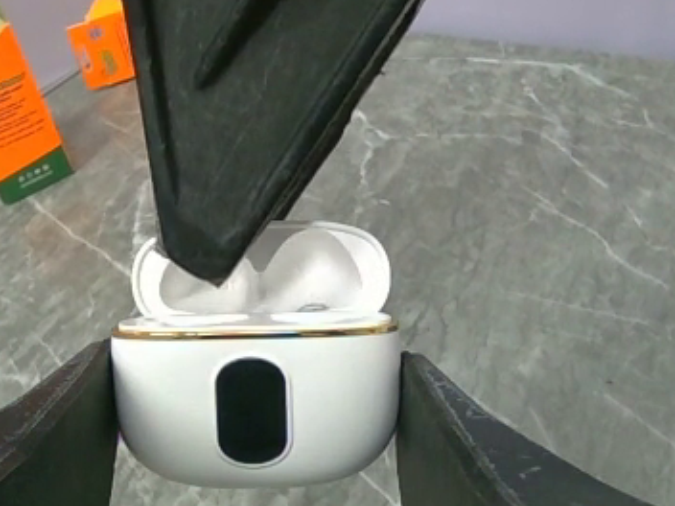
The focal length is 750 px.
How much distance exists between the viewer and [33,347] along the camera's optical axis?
1.617 feet

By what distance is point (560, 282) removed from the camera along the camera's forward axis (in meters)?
0.474

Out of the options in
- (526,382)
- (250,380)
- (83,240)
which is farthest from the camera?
(83,240)

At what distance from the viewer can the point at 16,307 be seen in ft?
1.735

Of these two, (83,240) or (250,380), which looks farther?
(83,240)

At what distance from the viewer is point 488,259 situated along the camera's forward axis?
49.9 centimetres

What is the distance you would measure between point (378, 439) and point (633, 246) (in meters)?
0.400

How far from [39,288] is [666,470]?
424 mm

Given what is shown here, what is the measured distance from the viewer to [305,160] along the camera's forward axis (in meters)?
0.136

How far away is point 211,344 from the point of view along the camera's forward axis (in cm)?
12.7

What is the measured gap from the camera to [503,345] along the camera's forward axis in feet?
1.447

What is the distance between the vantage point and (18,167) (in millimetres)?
621

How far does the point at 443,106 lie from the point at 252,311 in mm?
538

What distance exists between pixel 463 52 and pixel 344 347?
636mm

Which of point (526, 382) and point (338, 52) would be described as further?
point (526, 382)

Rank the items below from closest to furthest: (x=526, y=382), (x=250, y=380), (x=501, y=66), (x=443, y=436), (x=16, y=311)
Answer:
(x=443, y=436) → (x=250, y=380) → (x=526, y=382) → (x=16, y=311) → (x=501, y=66)

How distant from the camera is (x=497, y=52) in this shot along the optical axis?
0.709 metres

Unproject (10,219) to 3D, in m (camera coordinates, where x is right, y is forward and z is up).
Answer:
(-0.274, 0.615, 0.028)

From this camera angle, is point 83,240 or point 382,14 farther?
point 83,240

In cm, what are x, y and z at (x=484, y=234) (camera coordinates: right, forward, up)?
(9.9, 51.8, 1.2)

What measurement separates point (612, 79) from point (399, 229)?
254mm

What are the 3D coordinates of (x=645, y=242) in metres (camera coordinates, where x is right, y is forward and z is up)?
(0.197, 0.491, 0.006)

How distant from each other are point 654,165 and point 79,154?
483 millimetres
